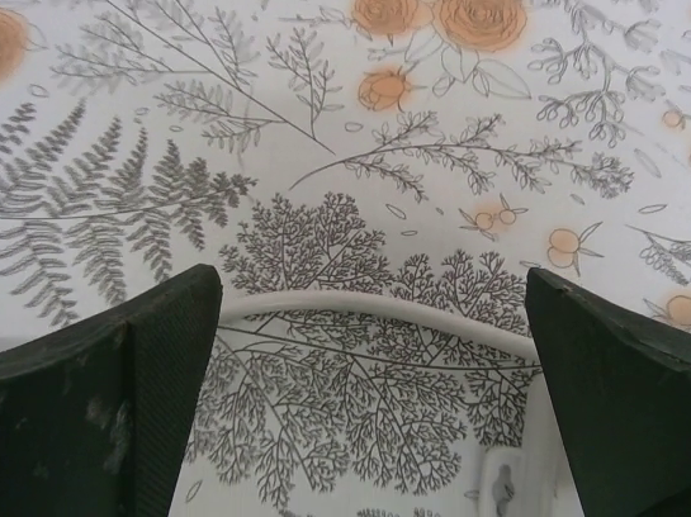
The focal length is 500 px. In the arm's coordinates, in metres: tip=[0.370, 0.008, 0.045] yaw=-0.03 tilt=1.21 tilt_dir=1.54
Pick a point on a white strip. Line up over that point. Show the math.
White strip: pixel (524, 485)
Going straight down, the gripper lands at: (370, 294)
Error right in the picture ≈ 0.052 m
Error up in the picture ≈ -0.062 m
Picture right, in the arm's axes = (cos(yaw), sin(yaw)) = (cos(-0.03), sin(-0.03)) = (1.000, -0.030)
Picture up, in the arm's axes = (-sin(yaw), cos(yaw)) = (0.030, 1.000)
Move = error right · picture right + error up · picture up = 0.052 · (1.000, -0.030) + (-0.062) · (0.030, 1.000) = (0.050, -0.064) m
Goal = tip + move = (0.370, 0.008) + (0.050, -0.064) = (0.420, -0.056) m
Length of the move = √(0.050² + (-0.064)²) = 0.081 m
Lined up already (within 0.02 m)? 0.081 ≥ 0.02, so no
